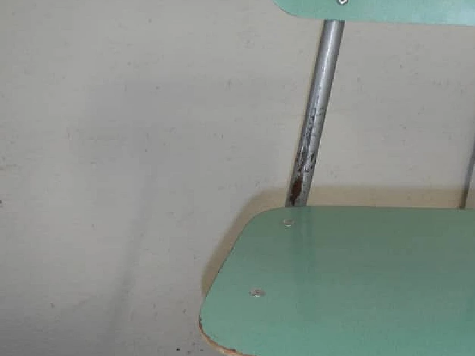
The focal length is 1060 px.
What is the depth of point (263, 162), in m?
1.107
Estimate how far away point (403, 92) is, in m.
1.113
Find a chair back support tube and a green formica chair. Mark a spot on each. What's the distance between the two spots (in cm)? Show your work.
Chair back support tube: pixel (314, 114), depth ≈ 98.5 cm
Green formica chair: pixel (418, 263), depth ≈ 86.5 cm
Gap in the image plane ≈ 16.2 cm
Depth gap = 98.5 - 86.5 = 12.0 cm
Total distance = √(gap in the image plane² + depth gap²) = √(16.2² + 12.0²) = 20.2 cm
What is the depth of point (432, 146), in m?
1.153
